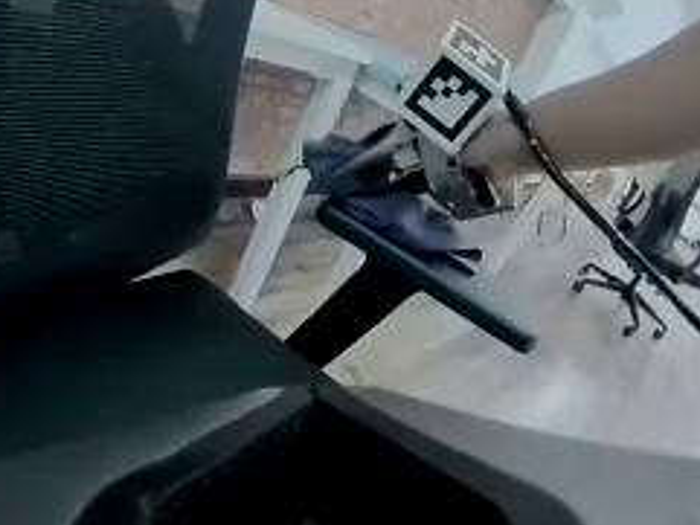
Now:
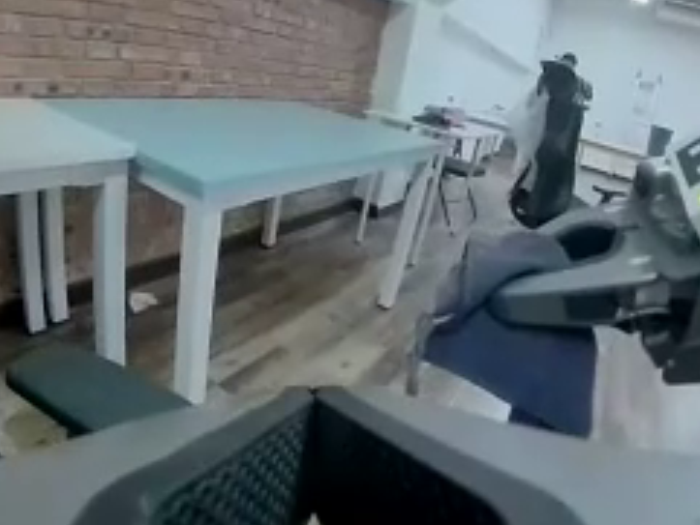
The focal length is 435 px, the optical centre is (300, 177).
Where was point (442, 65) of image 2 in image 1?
[579, 79]
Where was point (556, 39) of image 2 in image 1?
hidden
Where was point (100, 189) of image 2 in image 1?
[325, 86]
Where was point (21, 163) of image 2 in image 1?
[274, 31]
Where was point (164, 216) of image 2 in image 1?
hidden
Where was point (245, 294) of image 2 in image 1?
hidden
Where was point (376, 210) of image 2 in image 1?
hidden
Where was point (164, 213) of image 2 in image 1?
hidden
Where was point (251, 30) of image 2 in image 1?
out of view
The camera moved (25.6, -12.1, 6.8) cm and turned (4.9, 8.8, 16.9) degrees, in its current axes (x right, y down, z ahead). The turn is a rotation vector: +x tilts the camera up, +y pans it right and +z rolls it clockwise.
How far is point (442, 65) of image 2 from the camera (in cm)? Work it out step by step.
Same point in image 1: (579, 79)
Lens distortion: too large to triangulate
Depth by eye ≈ 306.2 cm
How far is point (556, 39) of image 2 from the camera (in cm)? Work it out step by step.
Same point in image 1: hidden, so can't triangulate
Depth by eye ≈ 508.6 cm
